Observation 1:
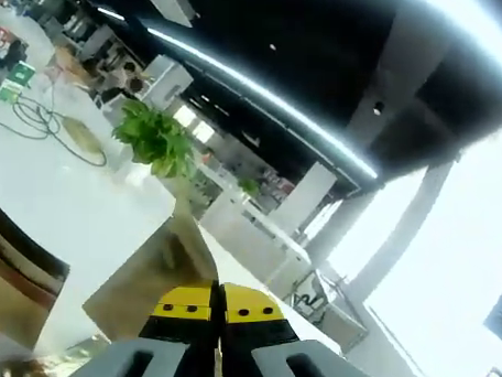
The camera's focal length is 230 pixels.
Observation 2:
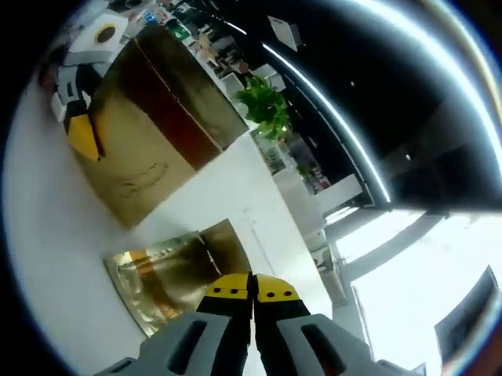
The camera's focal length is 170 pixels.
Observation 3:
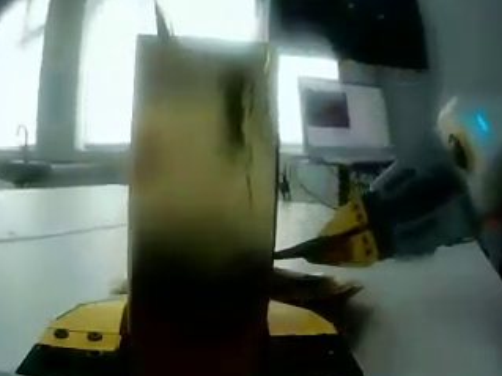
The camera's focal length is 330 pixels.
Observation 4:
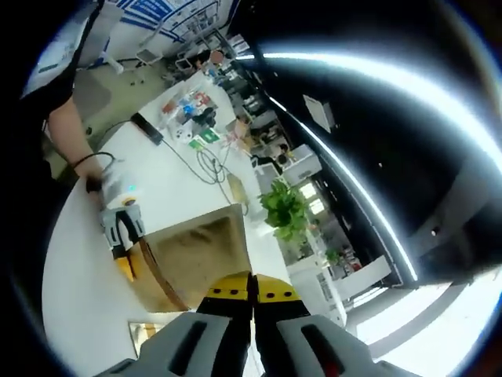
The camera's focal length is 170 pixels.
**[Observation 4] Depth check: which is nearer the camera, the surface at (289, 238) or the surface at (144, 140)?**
The surface at (144, 140).

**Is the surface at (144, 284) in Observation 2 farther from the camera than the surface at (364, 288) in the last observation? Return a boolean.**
False

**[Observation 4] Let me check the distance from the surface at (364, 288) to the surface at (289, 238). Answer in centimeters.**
495 cm.

